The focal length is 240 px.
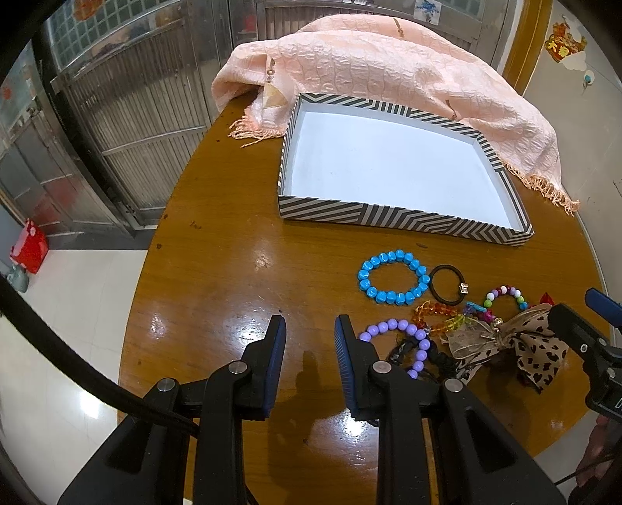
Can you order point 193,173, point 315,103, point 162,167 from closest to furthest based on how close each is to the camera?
point 193,173, point 315,103, point 162,167

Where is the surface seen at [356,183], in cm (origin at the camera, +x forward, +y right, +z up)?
(26.4, 5.2, 8.9)

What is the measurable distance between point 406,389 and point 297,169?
259mm

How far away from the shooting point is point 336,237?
0.235 metres

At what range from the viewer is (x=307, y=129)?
0.309 meters

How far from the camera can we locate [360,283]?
0.674ft

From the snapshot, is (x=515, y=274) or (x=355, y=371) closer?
(x=355, y=371)

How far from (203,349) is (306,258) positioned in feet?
0.410

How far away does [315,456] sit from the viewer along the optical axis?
14.3 cm

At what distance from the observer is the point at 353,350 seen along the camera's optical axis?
0.090 metres

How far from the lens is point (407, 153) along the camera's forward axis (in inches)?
11.76

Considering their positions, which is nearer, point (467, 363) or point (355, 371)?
point (355, 371)

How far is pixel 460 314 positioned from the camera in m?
0.187

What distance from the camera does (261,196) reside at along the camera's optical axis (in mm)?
257

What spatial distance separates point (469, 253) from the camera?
233 mm

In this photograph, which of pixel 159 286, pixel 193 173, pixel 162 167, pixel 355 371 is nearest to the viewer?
pixel 355 371

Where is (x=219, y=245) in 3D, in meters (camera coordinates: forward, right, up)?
(0.227, -0.093, 0.016)

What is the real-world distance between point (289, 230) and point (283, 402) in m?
0.159

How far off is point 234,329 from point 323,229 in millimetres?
128

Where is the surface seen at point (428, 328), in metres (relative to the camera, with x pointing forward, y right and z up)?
(0.188, 0.104, -0.060)

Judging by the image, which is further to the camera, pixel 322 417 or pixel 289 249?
pixel 289 249

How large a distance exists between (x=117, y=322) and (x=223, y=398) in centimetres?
135.7

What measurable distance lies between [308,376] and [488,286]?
0.704 feet
